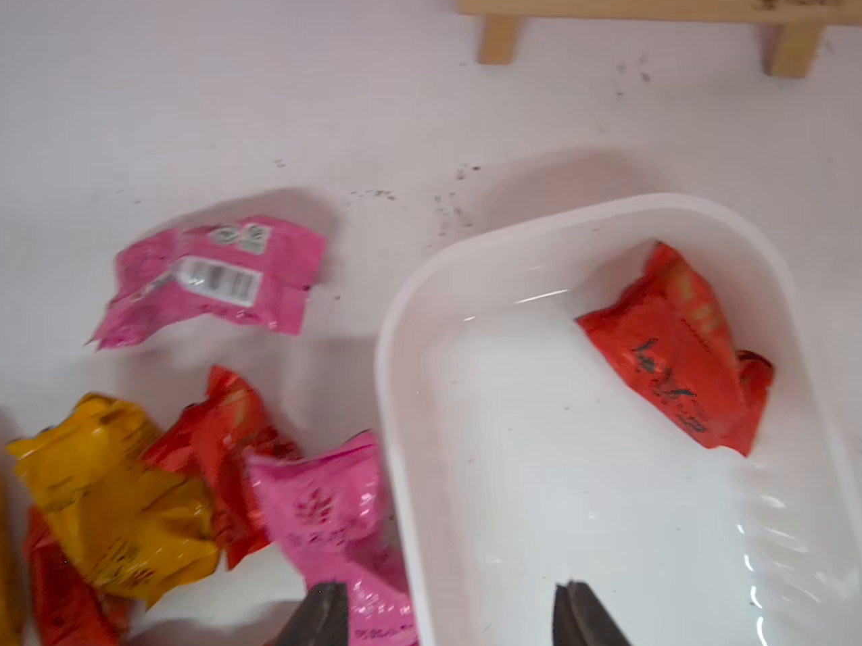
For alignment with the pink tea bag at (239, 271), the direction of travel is left.
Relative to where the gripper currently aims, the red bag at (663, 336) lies 8.9 centimeters right and 0.3 centimeters up.
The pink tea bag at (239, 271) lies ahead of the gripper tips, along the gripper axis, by 14.2 centimeters.
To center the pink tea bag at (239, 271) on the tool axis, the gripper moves 10.6 centimeters left and 2.4 centimeters up.
